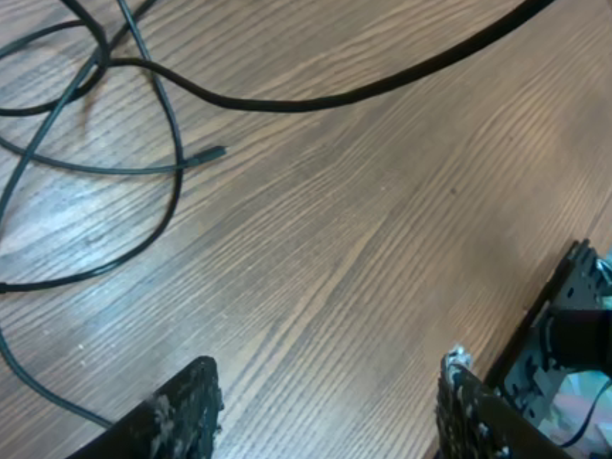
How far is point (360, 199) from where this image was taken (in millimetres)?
435

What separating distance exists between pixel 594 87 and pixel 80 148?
706 mm

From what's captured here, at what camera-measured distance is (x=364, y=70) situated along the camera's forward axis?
0.461 meters

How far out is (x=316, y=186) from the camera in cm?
41.5

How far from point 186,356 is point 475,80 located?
444 millimetres

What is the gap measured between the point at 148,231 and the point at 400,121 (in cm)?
27.5

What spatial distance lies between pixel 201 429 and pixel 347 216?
34.8 cm

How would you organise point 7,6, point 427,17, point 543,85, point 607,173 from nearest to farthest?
point 7,6, point 427,17, point 543,85, point 607,173

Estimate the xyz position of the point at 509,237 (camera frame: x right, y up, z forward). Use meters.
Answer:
(0.239, -0.009, 0.525)

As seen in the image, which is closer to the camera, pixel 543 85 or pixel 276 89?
pixel 276 89

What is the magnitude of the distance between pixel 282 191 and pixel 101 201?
0.141m

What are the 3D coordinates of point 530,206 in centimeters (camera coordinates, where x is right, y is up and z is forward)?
(27.9, 2.9, 55.2)

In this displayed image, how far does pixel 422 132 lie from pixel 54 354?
1.263 ft

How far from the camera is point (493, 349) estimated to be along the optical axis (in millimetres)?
487

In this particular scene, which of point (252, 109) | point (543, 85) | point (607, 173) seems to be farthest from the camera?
point (607, 173)

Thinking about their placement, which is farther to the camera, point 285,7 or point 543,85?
point 543,85

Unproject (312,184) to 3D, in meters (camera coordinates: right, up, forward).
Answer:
(0.006, 0.040, 0.413)

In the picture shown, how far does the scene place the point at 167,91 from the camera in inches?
14.38

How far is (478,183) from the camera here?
51.4cm

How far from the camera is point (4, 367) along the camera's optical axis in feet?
0.965

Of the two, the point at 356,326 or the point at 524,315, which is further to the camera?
the point at 524,315

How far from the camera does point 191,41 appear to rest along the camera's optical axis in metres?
0.381

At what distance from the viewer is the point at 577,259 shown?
54.7 cm
